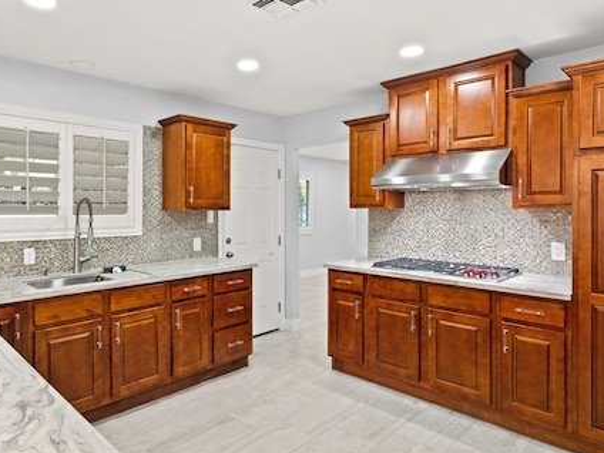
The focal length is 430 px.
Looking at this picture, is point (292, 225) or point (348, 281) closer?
point (348, 281)

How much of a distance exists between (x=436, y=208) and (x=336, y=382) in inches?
67.9

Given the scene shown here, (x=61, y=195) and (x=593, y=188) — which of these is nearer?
(x=593, y=188)

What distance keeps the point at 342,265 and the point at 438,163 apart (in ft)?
3.75

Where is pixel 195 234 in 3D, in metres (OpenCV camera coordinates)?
(-1.07, 0.07, 4.24)

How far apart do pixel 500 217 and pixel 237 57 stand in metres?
2.40

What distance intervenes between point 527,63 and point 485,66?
0.34 m

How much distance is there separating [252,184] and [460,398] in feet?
9.36

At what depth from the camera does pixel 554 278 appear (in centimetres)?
328

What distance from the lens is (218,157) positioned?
3.98m

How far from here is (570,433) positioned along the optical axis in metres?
2.83

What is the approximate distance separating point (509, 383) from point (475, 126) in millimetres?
1805

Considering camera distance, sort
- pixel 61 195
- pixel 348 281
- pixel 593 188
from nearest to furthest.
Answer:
1. pixel 593 188
2. pixel 61 195
3. pixel 348 281

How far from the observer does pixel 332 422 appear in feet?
10.0

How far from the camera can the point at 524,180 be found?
124 inches

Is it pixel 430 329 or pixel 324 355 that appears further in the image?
pixel 324 355

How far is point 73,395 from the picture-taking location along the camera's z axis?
2.75 metres

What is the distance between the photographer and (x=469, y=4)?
240 centimetres

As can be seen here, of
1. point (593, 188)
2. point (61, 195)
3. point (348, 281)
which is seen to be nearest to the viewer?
point (593, 188)

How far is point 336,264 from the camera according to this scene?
3.86m

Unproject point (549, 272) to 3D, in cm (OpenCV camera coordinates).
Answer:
(177, 32, 339)

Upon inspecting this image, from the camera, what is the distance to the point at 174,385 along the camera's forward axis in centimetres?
339

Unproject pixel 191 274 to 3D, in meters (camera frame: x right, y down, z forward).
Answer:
(-0.89, 0.38, 3.40)
